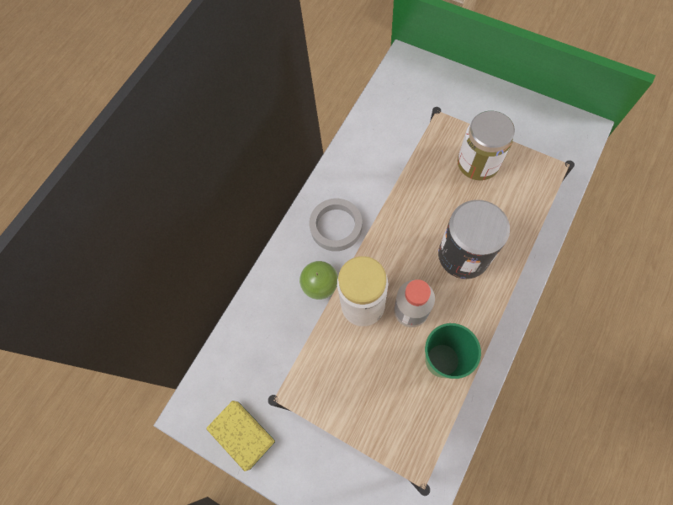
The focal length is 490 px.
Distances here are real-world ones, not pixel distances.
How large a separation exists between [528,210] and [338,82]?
1464 mm

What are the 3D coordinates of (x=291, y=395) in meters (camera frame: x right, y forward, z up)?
(-0.060, 0.654, -0.191)

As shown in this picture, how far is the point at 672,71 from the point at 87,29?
247.6cm

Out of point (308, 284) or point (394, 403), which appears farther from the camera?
point (308, 284)

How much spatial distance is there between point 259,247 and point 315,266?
2.770ft

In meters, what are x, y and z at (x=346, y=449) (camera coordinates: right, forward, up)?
(0.016, 0.827, -0.332)

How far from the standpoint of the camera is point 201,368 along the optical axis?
2.912 feet

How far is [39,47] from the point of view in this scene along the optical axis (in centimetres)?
217.2

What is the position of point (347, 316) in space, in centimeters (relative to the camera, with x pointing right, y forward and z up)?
(1.4, 66.1, -8.7)

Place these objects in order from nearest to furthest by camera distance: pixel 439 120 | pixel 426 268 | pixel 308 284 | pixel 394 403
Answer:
pixel 394 403 → pixel 426 268 → pixel 439 120 → pixel 308 284

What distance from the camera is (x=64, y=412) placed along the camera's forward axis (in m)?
1.616

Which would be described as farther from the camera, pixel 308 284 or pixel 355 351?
pixel 308 284

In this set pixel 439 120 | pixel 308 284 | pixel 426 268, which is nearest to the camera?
pixel 426 268

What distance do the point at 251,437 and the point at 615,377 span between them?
1272mm

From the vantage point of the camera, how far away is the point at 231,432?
0.814 meters

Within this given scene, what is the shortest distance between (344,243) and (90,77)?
5.722 ft

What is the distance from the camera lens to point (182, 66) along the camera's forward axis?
36.16 inches

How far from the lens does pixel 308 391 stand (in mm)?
654

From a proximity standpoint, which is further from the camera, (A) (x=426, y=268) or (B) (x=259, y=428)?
(B) (x=259, y=428)

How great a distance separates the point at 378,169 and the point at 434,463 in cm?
58.7

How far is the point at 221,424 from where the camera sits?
0.819 m

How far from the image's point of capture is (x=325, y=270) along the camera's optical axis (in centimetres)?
87.2

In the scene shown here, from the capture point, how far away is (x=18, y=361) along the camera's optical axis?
1.685 meters
